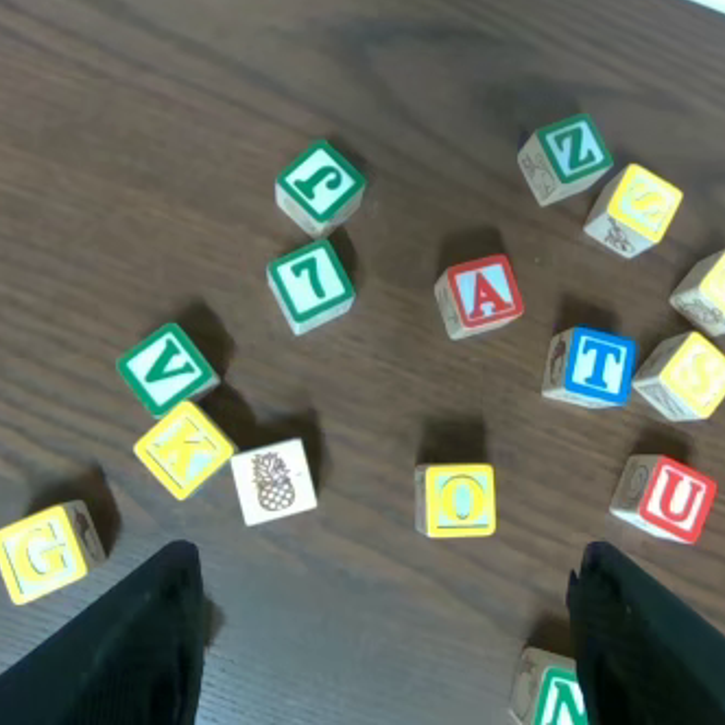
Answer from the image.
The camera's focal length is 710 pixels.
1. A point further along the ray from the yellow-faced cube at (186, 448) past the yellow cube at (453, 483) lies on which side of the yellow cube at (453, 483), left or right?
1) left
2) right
2
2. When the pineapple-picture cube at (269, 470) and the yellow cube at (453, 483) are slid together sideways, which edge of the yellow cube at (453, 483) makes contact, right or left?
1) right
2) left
2
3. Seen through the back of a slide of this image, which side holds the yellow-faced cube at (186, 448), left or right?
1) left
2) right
2
